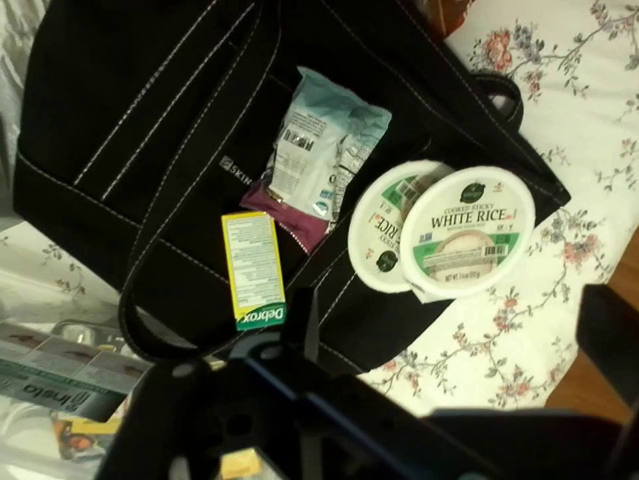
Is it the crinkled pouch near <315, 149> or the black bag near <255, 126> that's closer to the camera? the crinkled pouch
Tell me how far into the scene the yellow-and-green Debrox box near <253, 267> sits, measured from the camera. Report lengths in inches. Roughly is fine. 17 in
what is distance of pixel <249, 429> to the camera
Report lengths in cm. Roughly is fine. 12 cm
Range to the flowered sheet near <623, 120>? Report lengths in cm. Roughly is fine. 46 cm
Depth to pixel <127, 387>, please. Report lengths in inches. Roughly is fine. 19 in
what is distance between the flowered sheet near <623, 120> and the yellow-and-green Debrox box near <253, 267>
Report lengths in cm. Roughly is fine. 39 cm
